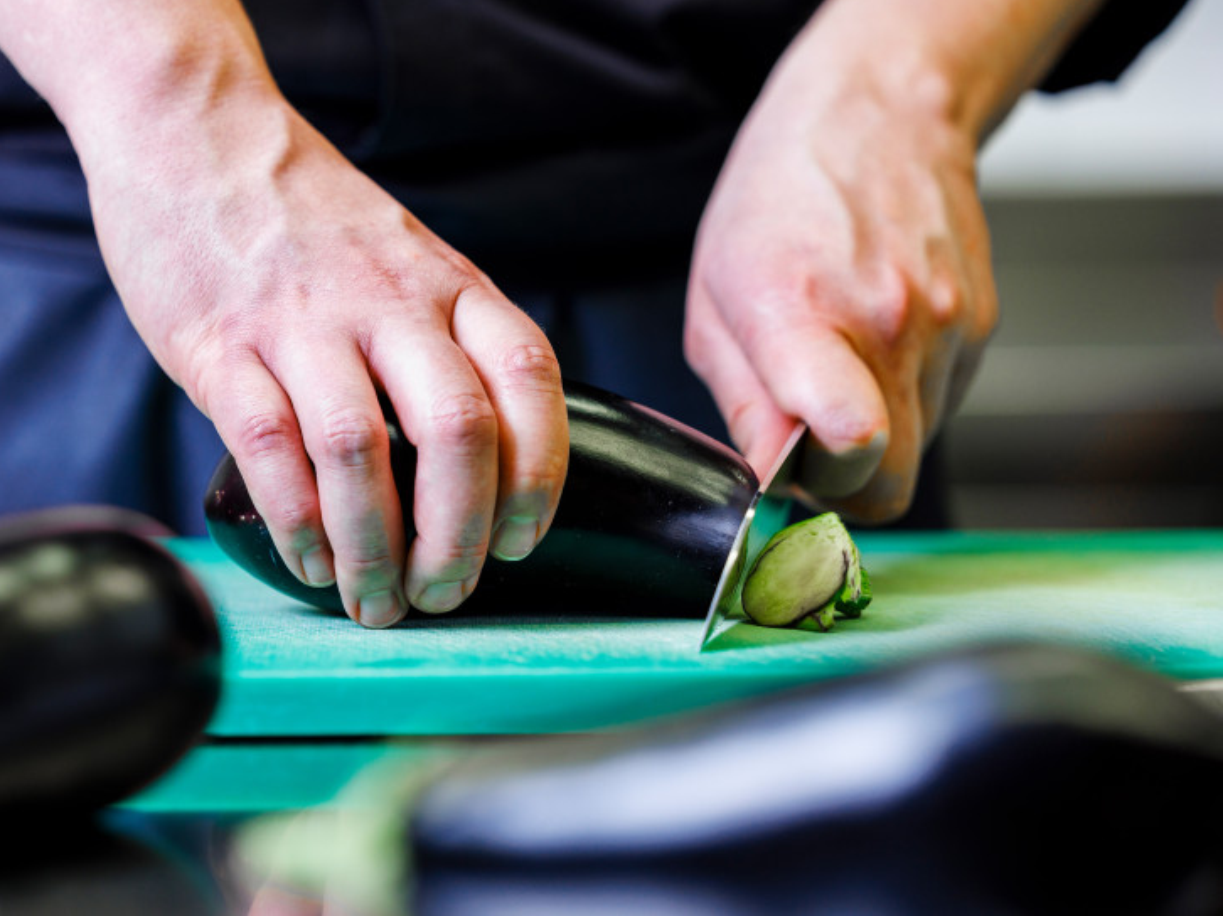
Which object has the greater depth, the knife or the navy blue apron near x=14, y=362? Tell me briefly.
The more distant is the navy blue apron.
Which object has the greater depth, the surface at x=2, y=120 or the eggplant near x=598, y=529? Tell me briefly.
The more distant is the surface at x=2, y=120.
Which object has the greater depth, the surface at x=208, y=86 or the surface at x=566, y=265? Tell me briefly.
The more distant is the surface at x=566, y=265.
Estimate the true distance between the navy blue apron near x=14, y=362 and the eggplant near x=598, y=529. Tell me briefly.
Roughly 0.302 m in a straight line.
Compute the norm of the vector from the surface at x=566, y=265 to the knife near x=753, y=536. Tell me briefly.
It comes to 0.261 m.
the camera and the surface at x=846, y=379 less than 1 m apart? (yes/no)
Yes.
